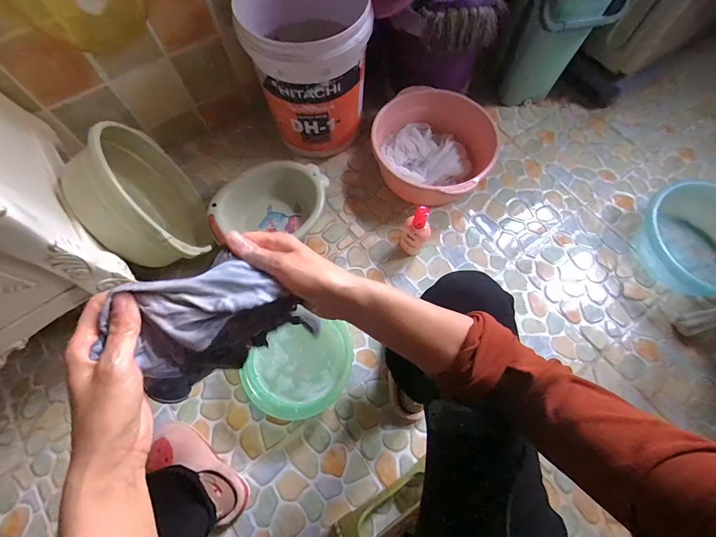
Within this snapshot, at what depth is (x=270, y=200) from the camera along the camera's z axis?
3.060ft

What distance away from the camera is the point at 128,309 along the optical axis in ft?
0.859

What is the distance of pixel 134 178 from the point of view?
852mm

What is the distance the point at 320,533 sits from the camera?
68.5 cm

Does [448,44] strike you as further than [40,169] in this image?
Yes

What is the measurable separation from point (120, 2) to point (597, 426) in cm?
107.3

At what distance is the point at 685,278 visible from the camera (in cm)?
80.6

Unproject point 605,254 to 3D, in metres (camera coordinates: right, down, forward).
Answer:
(0.671, -0.037, 0.919)

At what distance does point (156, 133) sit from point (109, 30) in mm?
259

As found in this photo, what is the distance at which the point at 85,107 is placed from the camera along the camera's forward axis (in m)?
0.814

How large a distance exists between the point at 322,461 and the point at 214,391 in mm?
289

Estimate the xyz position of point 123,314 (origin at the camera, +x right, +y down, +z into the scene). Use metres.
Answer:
(-0.181, 0.035, 0.260)

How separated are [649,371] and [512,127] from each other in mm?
763

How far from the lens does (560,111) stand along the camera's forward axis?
1.055m

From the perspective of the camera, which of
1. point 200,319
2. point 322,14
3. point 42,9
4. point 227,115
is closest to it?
point 200,319

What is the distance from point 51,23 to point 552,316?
1267 millimetres

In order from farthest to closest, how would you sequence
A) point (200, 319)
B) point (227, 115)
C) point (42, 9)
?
1. point (227, 115)
2. point (42, 9)
3. point (200, 319)

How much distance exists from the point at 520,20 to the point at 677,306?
0.850 meters

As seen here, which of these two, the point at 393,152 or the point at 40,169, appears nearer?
the point at 40,169

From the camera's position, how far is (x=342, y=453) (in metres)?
0.737

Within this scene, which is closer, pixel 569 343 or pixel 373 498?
pixel 373 498

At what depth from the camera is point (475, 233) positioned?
0.925 metres

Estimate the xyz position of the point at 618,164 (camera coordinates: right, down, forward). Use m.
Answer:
(0.756, -0.303, 0.983)
